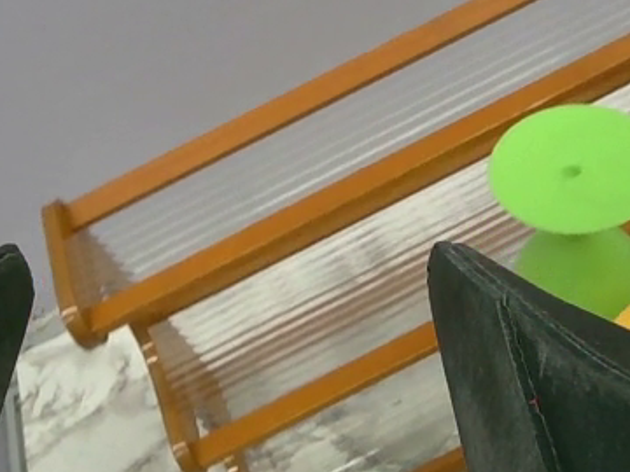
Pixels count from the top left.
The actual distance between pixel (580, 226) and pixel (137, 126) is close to 449 mm.
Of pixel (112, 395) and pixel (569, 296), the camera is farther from pixel (112, 395).
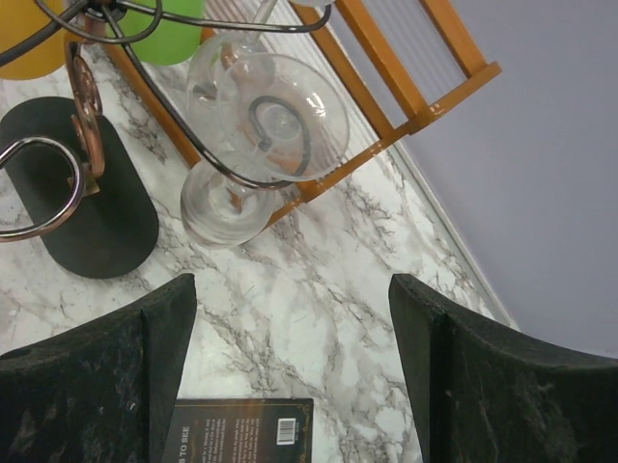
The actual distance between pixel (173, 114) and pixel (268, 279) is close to 363 mm.
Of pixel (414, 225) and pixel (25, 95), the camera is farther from pixel (414, 225).
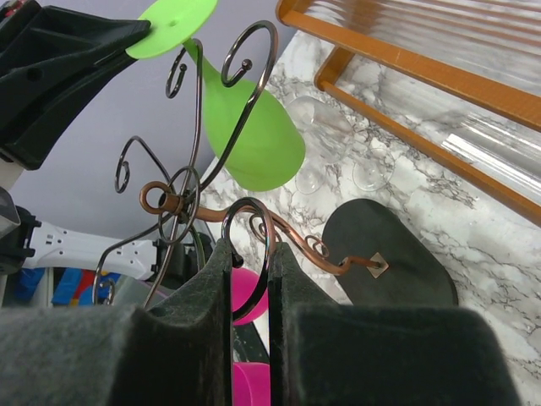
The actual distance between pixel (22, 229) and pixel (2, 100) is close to 378 mm.
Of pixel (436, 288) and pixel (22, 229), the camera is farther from pixel (22, 229).
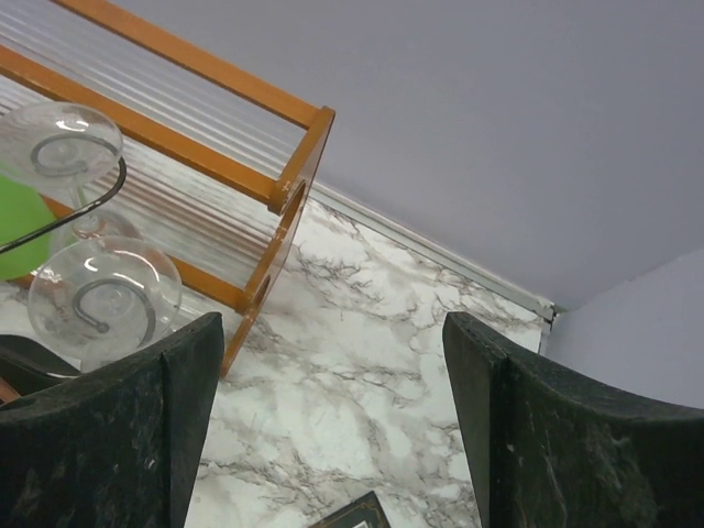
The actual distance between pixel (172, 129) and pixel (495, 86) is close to 338 mm.
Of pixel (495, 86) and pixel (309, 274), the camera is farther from pixel (309, 274).
